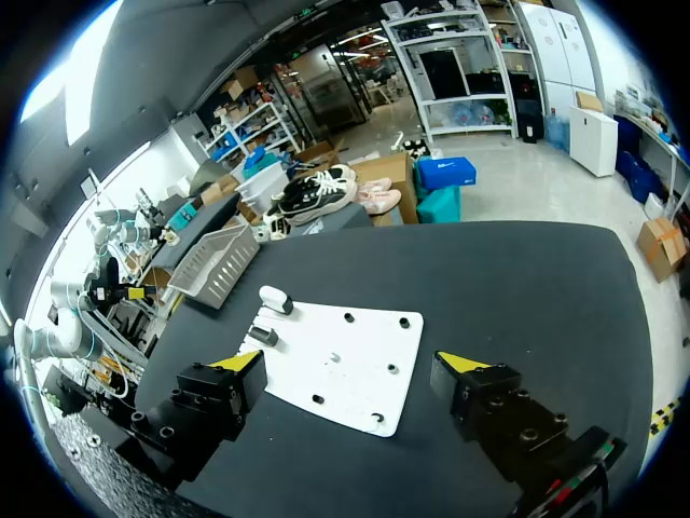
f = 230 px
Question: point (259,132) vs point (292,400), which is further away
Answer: Point (259,132)

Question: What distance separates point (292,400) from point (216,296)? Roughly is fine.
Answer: About 359 mm

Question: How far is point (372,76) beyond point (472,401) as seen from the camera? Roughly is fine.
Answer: About 3879 mm

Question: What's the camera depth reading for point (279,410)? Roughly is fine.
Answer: About 267 mm

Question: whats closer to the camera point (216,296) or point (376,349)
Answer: Point (376,349)

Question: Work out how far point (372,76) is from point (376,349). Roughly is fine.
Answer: About 6035 mm

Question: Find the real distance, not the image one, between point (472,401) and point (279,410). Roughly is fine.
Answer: About 291 mm

